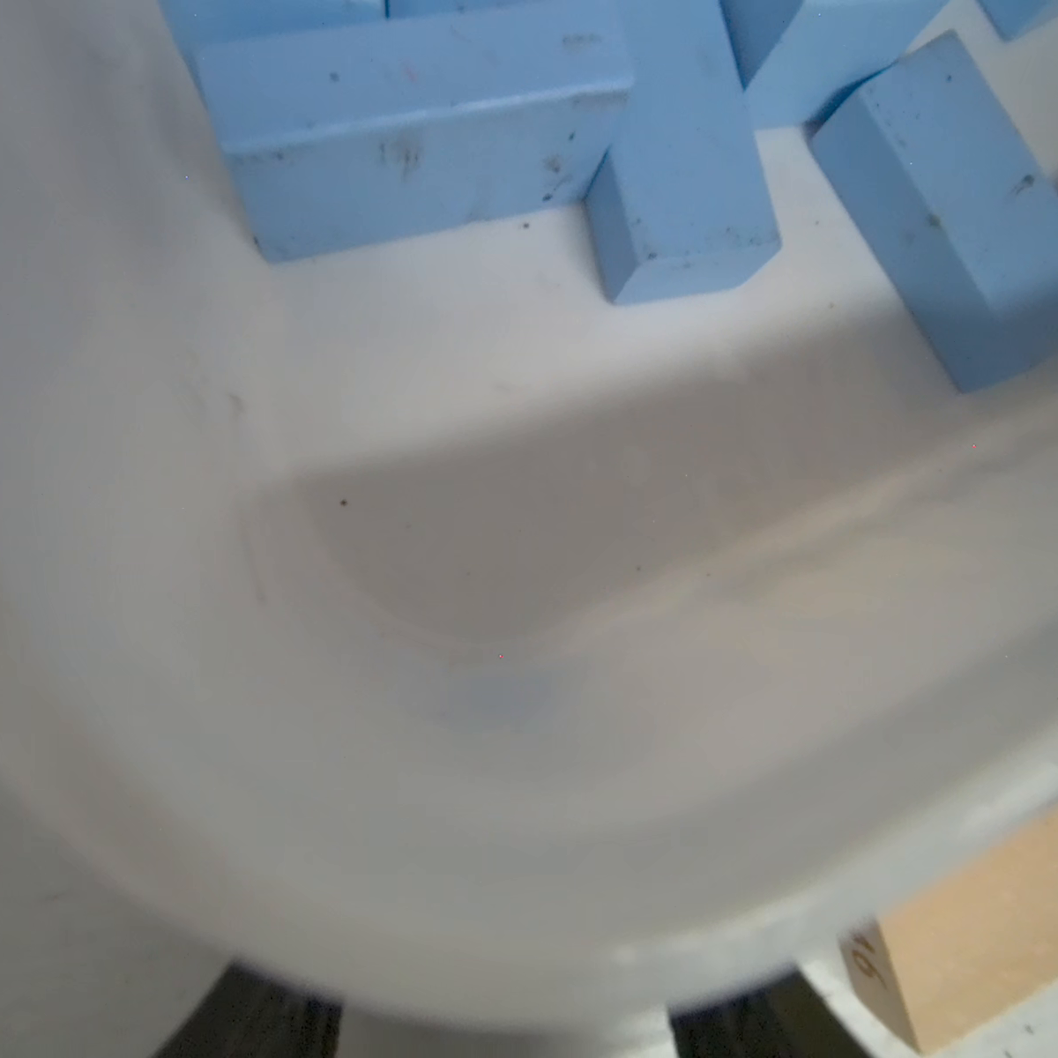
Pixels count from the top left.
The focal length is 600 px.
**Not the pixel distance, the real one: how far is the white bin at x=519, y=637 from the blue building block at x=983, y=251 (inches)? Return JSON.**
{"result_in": 4.4}

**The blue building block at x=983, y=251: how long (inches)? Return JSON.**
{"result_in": 2.4}

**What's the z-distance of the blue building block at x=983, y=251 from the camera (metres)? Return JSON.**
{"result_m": 0.114}

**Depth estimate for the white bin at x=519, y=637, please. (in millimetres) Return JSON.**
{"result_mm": 104}

